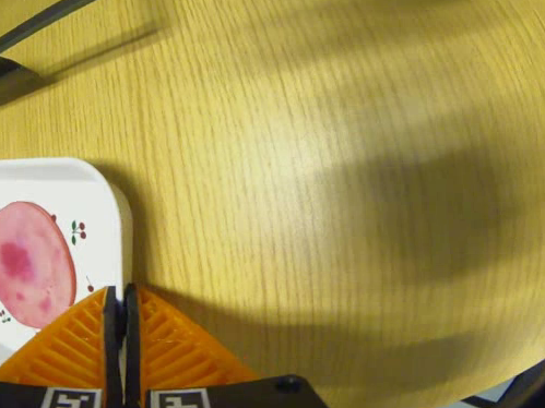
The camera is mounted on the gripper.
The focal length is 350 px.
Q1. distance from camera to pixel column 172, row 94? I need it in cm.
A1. 14.4

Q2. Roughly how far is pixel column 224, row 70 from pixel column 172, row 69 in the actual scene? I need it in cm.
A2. 2.5

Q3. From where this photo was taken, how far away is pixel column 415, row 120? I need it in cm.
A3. 13.1

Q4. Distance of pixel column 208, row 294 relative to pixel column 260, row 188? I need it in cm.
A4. 5.8

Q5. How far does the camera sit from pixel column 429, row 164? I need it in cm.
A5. 13.2

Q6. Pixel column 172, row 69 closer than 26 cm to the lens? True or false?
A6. true

